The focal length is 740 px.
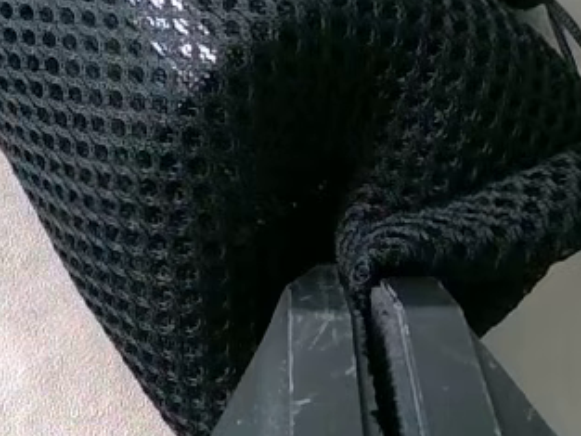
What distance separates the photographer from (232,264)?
100 millimetres

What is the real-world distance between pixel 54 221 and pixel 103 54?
0.094 feet

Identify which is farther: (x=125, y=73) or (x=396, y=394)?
(x=125, y=73)

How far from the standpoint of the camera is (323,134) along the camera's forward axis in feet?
0.33

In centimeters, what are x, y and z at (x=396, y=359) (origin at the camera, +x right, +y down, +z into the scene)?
(1.0, 1.4, 7.1)

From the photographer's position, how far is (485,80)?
10.6 cm

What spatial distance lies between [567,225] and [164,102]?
2.27 inches

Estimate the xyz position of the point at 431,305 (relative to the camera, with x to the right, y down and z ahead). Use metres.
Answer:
(0.015, 0.009, 0.079)

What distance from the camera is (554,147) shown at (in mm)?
112

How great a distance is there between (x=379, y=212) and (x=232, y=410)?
0.133ft

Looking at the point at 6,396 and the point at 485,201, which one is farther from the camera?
the point at 6,396

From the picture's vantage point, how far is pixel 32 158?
11.9 centimetres

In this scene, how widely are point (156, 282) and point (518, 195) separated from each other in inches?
2.04

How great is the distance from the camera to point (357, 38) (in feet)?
0.33

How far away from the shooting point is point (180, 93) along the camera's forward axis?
0.10 meters

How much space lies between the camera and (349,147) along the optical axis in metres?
0.10

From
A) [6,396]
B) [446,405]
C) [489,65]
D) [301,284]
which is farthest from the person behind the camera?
[6,396]

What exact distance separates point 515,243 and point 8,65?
8.3 cm

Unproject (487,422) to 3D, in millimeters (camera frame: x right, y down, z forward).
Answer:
(17, 18, 64)

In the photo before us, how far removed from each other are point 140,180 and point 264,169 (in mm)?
17

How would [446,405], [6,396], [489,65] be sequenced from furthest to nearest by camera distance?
[6,396], [489,65], [446,405]

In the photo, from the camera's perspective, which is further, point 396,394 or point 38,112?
point 38,112

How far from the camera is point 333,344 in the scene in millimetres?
71
